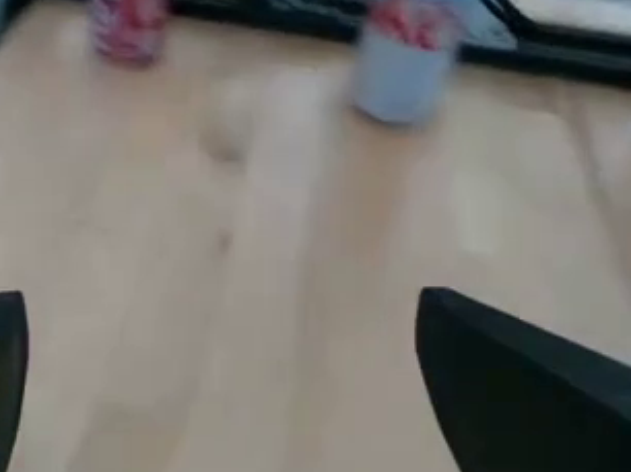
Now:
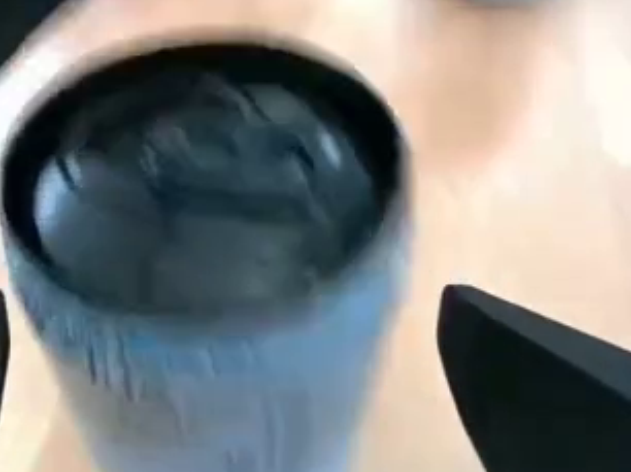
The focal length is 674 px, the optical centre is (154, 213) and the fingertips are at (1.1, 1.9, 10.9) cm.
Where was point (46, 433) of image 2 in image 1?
[72, 450]
